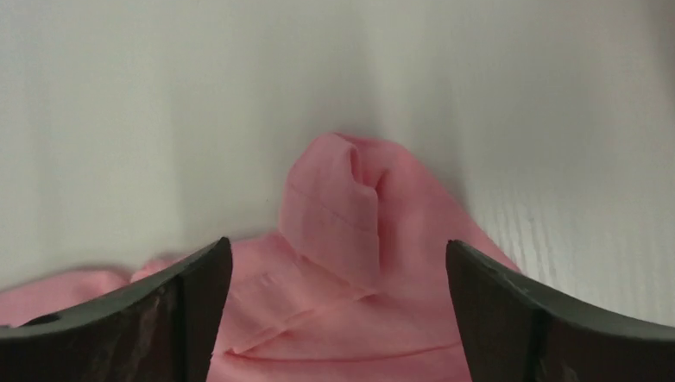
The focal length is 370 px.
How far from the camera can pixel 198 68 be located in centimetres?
20.5

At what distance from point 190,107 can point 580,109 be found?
0.193m

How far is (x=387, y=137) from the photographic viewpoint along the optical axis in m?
0.180

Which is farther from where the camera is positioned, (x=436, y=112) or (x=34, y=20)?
(x=34, y=20)

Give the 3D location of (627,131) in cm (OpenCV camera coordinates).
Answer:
(12.6, -2.6, 15.7)

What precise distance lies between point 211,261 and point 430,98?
0.396 ft

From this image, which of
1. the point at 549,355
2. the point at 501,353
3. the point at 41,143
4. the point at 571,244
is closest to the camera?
the point at 549,355

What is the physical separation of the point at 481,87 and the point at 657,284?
114 mm

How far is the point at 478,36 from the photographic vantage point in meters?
0.173

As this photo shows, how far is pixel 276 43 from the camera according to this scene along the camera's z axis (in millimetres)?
195

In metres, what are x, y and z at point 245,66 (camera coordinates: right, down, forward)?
(-0.048, -0.066, 0.199)

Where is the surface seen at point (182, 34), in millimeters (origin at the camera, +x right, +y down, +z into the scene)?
(-85, -86, 208)

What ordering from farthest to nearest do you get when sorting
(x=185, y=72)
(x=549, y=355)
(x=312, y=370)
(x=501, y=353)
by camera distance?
1. (x=185, y=72)
2. (x=312, y=370)
3. (x=501, y=353)
4. (x=549, y=355)

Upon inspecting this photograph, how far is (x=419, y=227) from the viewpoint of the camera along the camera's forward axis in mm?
171

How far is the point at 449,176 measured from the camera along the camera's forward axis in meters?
0.173

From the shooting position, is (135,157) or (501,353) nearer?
(501,353)

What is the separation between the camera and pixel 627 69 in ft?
0.518

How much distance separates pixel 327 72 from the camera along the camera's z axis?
0.188 meters

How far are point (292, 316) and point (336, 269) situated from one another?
3.3 cm

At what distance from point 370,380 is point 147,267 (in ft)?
0.439

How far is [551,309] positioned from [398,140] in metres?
0.113

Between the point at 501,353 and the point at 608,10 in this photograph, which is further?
the point at 608,10

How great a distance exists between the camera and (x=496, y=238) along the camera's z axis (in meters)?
0.167
